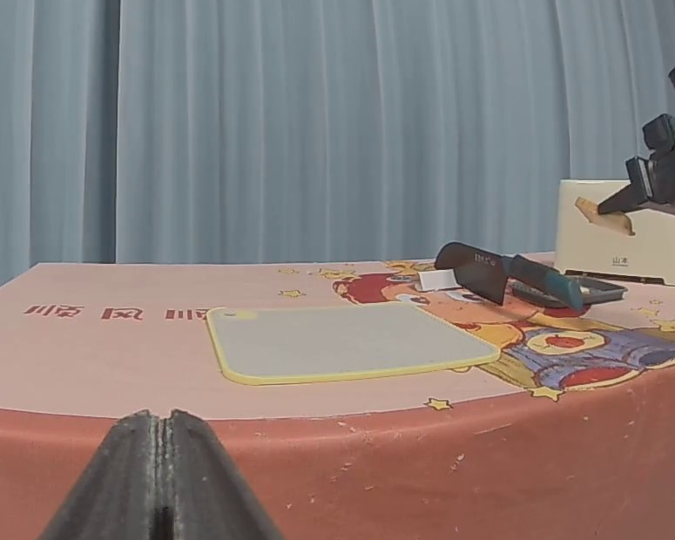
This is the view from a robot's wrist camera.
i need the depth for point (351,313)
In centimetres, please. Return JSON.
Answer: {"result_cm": 55.3}
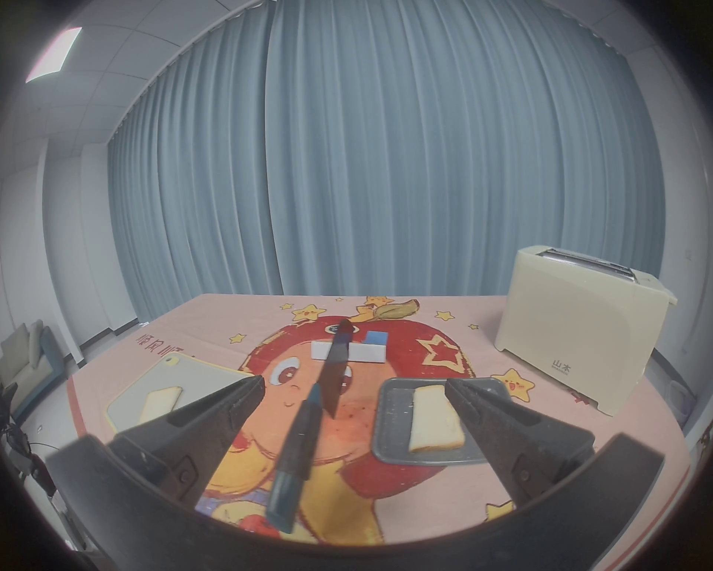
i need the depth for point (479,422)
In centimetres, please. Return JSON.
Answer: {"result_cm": 6.4}
